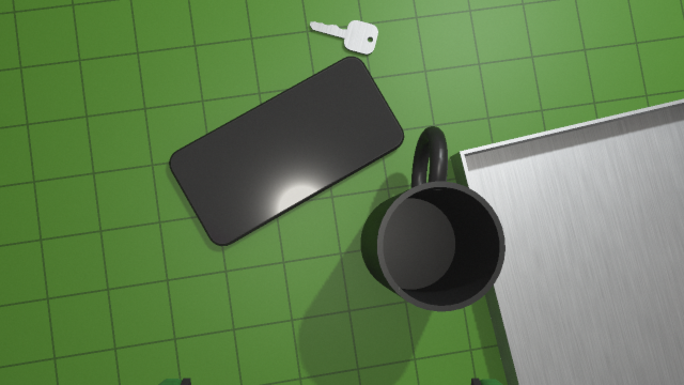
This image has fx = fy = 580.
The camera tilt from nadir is 5 degrees.
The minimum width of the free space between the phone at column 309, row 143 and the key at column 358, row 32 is 0.5 cm.
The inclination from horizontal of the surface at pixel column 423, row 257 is 0 degrees.
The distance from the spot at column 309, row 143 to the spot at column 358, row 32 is 8.5 cm.
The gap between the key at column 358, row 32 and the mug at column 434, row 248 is 7.7 cm.
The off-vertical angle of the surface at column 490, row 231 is 0 degrees.
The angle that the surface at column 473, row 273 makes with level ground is 90 degrees.
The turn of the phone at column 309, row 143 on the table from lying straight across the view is 30 degrees.
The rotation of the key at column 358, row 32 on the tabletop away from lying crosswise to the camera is 14 degrees.
